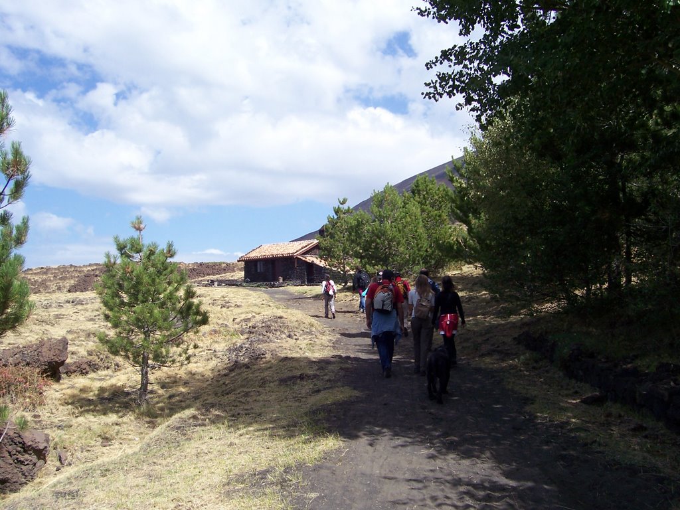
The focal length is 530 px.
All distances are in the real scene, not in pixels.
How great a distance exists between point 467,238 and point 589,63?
669 inches

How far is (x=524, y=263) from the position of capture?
11.0 m

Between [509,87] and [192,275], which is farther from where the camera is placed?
[192,275]

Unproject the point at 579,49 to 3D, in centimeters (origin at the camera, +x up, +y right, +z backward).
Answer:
(272, 317, -703)

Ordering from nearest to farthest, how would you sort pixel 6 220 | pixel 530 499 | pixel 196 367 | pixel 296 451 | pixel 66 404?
pixel 530 499, pixel 296 451, pixel 6 220, pixel 66 404, pixel 196 367

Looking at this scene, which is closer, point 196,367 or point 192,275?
point 196,367

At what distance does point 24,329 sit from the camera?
17.5 m

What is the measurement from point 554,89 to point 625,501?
5.66 metres

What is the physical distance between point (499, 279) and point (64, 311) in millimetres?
19675

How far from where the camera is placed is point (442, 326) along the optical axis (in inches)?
345

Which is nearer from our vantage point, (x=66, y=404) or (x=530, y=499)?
(x=530, y=499)

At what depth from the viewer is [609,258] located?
1023 centimetres

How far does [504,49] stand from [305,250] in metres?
41.3

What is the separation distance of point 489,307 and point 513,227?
264 inches

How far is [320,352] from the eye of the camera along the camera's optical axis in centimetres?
1312

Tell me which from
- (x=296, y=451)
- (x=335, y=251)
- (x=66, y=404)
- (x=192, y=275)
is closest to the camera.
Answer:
(x=296, y=451)

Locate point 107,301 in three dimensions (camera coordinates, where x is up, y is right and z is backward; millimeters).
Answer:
(-994, -4929, -11289)

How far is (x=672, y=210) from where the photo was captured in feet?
26.8

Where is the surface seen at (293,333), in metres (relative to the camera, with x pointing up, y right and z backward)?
(-2.32, -1.39, -15.84)

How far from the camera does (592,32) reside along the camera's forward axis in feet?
22.3

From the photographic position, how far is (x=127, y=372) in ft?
48.8

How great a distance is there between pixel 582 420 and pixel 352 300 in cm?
2147

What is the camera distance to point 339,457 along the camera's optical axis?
565 centimetres
